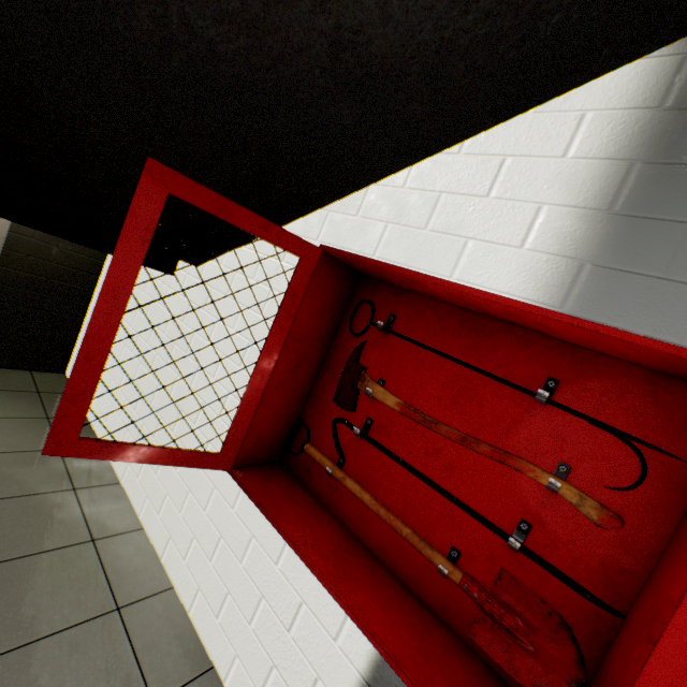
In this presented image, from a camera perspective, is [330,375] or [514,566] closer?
[514,566]

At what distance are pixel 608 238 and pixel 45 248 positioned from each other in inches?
173

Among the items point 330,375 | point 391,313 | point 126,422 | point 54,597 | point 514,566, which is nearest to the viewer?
point 514,566

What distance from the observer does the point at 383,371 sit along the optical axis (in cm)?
145

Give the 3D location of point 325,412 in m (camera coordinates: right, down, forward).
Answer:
(-0.08, 0.32, 1.59)

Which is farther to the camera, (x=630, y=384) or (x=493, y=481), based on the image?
(x=493, y=481)

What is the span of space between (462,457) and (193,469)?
1.67 m

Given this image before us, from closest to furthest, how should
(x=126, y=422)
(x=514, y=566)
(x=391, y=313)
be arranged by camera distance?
(x=514, y=566) < (x=391, y=313) < (x=126, y=422)

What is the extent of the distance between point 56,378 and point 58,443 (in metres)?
3.35

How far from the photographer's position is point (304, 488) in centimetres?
156

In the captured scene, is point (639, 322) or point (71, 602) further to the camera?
point (71, 602)

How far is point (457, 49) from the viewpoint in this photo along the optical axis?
1.07 m

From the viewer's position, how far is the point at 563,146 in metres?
1.20

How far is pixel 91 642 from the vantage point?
5.29 feet

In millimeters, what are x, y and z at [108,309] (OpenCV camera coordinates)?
(-737, -106, 1079)

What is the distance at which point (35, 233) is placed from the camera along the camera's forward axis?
326 cm

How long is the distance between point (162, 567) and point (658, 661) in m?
2.39

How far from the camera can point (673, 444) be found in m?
0.90

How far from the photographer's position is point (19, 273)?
129 inches

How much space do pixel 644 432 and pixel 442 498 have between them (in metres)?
0.63

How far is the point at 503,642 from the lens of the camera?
100 centimetres

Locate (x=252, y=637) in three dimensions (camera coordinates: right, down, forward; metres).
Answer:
(-0.43, 1.38, 1.62)

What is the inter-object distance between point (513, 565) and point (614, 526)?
12.4 inches
